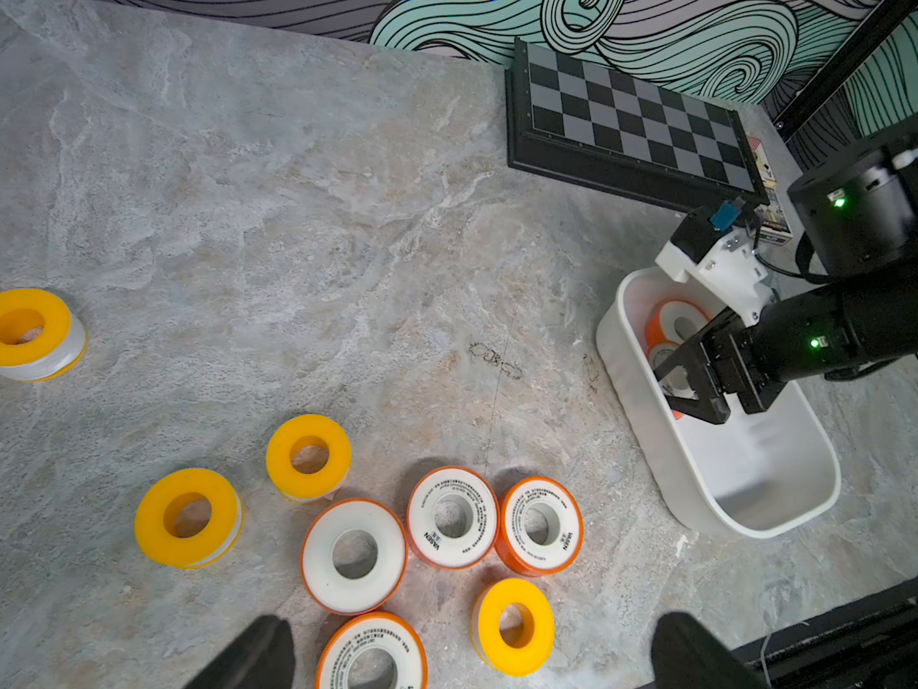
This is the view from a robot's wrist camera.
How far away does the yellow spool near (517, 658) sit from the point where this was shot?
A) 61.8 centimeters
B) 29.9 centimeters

B) 29.9 centimeters

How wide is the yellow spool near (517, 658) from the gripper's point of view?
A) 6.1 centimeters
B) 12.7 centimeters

A) 6.1 centimeters

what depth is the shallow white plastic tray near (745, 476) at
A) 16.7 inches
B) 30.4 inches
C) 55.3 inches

A) 16.7 inches

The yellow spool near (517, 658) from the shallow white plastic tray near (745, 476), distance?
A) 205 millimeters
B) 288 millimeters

B) 288 millimeters

